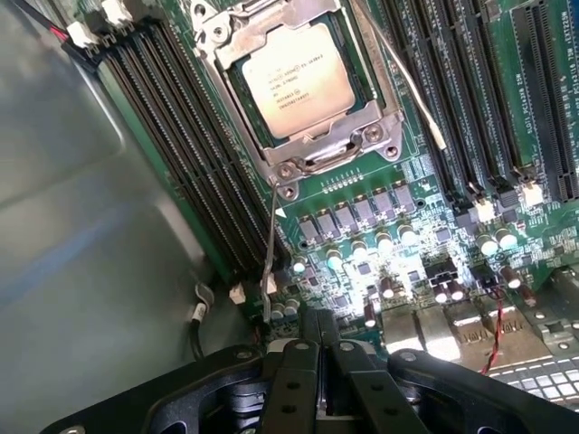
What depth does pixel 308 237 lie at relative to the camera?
19.3cm

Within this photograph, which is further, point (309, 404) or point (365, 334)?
point (365, 334)

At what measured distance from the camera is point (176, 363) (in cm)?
17.1

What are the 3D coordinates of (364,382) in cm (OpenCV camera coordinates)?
(1.8, 3.9, 8.6)

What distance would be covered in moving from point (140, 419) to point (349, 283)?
152mm

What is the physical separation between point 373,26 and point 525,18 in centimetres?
5.9

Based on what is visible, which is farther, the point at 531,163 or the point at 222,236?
the point at 222,236

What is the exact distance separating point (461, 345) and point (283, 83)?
0.539ft

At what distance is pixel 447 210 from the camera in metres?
0.184

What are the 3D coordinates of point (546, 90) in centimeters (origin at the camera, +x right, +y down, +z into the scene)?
(10.8, -5.5, 14.8)

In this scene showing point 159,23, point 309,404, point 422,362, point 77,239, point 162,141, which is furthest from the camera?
point 162,141

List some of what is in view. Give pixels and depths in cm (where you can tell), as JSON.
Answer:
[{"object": "cpu", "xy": [298, 76], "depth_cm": 15.9}, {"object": "motherboard", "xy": [425, 227], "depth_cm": 18.9}, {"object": "small components", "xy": [362, 245], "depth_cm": 19.2}, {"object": "thin wire lever", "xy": [271, 235]}]

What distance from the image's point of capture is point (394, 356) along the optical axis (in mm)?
103

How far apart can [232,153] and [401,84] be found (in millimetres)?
87

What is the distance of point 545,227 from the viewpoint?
18.1 cm

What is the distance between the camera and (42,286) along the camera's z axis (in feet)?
0.395

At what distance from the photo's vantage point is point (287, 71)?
158 mm

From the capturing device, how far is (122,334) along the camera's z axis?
0.146m
